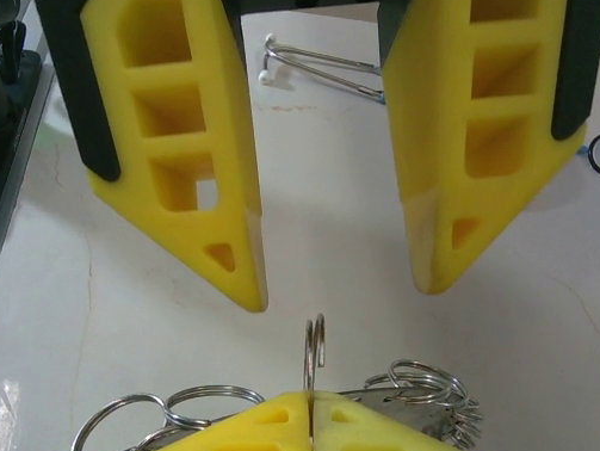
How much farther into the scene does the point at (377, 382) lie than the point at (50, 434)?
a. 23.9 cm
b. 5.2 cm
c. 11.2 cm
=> b
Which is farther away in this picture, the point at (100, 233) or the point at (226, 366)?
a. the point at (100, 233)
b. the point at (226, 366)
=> a
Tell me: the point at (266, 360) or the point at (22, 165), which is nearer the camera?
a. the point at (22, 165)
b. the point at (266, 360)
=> b
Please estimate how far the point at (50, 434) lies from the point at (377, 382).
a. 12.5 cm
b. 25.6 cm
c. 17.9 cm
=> c
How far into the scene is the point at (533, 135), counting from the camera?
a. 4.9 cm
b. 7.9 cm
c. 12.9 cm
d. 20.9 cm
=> b
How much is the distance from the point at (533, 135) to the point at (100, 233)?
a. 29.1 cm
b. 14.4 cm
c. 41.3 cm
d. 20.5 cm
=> a
